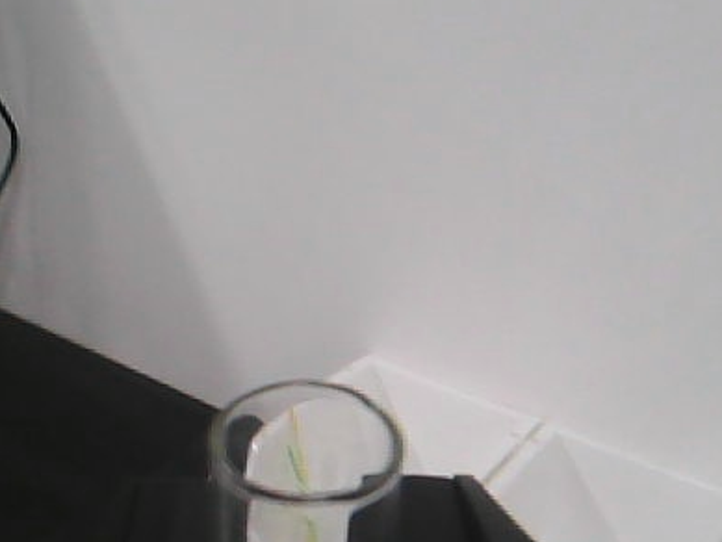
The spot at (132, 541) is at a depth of 3.8 inches.
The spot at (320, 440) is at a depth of 4.5 inches.
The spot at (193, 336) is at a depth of 35.6 inches.
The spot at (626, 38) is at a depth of 24.9 inches.
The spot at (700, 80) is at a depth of 24.1 inches.
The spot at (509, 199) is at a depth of 27.4 inches.
